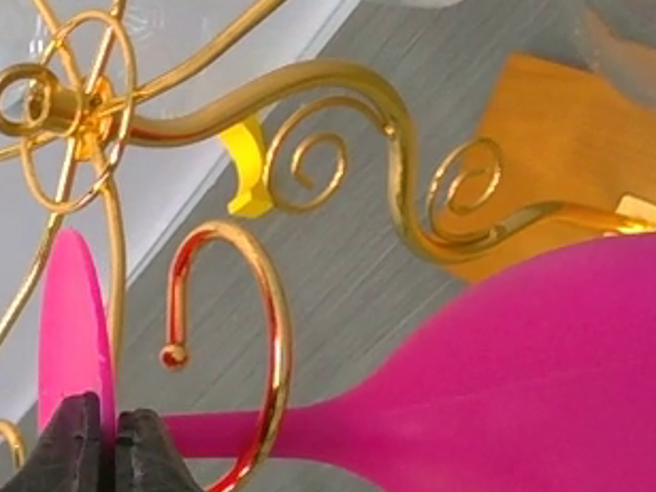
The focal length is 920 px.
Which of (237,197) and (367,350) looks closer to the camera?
(367,350)

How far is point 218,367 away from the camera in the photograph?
69.2cm

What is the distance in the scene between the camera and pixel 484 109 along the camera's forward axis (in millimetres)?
531

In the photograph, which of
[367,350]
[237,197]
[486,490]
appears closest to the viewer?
[486,490]

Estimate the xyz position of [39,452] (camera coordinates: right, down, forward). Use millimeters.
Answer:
(-36, 26, 109)

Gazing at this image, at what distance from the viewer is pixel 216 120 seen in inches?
11.07

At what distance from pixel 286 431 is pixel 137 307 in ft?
2.073

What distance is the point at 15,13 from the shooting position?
313 mm

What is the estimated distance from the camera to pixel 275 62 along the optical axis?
2.227 feet

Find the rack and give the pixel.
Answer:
(277, 337)

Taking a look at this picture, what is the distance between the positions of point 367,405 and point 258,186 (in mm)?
502

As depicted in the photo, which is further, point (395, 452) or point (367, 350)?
point (367, 350)

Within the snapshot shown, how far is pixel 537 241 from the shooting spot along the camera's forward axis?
496mm

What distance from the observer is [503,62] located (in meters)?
0.552

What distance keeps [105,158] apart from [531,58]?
317 mm

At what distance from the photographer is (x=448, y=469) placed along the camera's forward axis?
0.170 metres

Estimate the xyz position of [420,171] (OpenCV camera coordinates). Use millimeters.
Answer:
(51, -44, 582)
